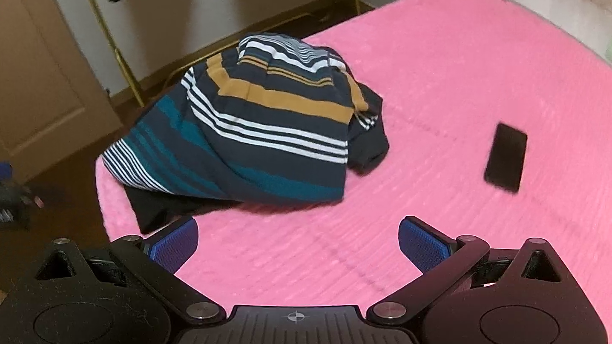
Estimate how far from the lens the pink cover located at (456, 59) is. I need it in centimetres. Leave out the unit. 72.3
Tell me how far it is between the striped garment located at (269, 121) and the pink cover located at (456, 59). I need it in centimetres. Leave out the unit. 53.4
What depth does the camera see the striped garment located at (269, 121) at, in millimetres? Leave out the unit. 481
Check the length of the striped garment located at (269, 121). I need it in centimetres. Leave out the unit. 43.5
